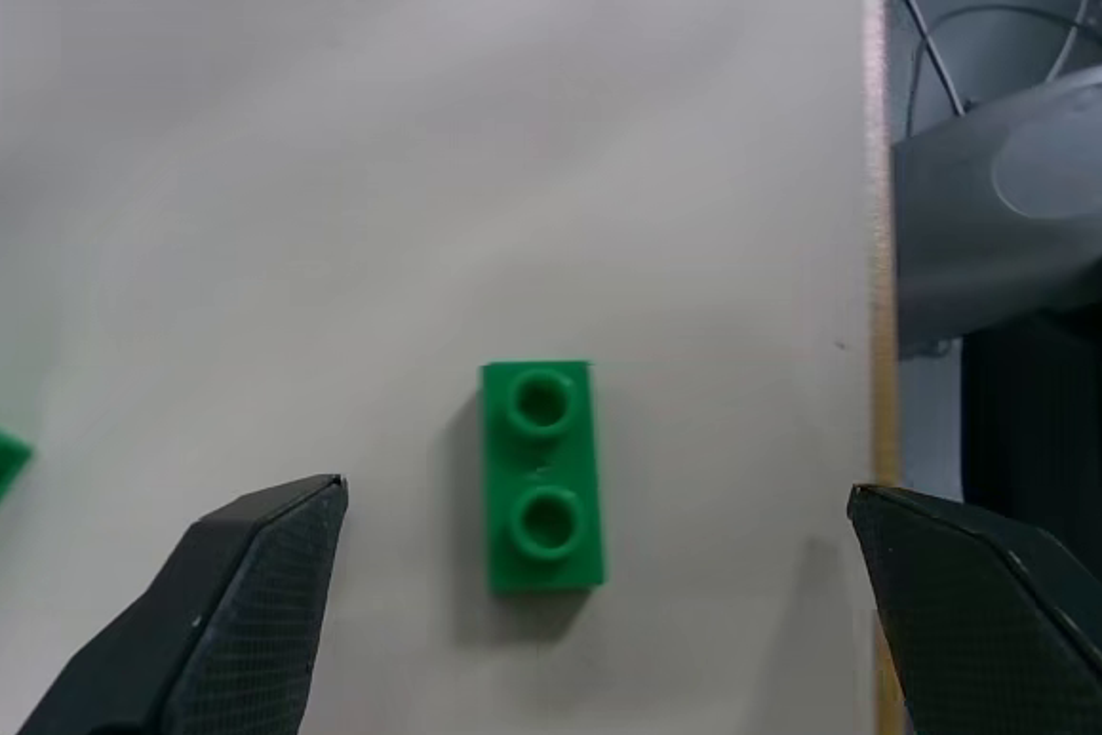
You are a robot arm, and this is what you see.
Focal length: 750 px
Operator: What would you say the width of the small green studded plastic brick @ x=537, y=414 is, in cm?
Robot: 1.6 cm
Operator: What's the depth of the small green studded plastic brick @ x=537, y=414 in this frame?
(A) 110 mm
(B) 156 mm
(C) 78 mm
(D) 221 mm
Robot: A
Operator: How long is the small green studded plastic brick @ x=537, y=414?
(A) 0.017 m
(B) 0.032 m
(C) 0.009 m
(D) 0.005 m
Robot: B
